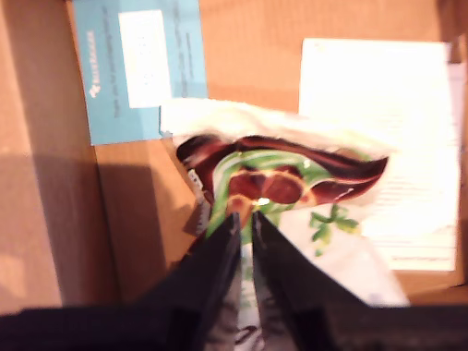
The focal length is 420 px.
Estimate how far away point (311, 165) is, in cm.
19.8
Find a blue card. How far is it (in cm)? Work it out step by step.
Location: (140, 56)
Opposite edges: (82, 65), (203, 53)
Size in pixels = sqrt((203 - 82)**2 + (65 - 53)**2) = 122 px
Actual size ~ 6.3 cm
Depth = focal length * actual size / size in pixels = 420 * 6.3 / 122 = 21.7 cm
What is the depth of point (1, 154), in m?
0.158
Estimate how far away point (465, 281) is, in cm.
23.5
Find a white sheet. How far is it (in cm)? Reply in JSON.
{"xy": [410, 129], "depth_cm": 22.6}
